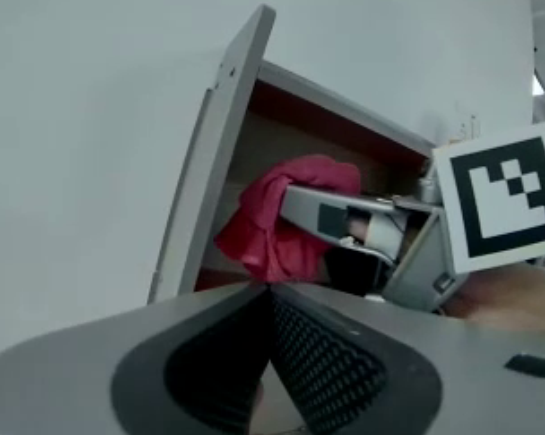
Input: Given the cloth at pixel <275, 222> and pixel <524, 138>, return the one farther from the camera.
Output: the cloth at pixel <275, 222>
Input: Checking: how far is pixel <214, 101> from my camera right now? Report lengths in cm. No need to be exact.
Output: 24 cm
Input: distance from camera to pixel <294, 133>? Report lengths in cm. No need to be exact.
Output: 34 cm
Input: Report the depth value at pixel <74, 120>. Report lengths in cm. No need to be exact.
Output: 24 cm
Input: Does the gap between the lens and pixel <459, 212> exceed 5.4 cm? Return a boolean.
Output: true
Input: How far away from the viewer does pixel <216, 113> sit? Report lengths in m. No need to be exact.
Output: 0.21 m
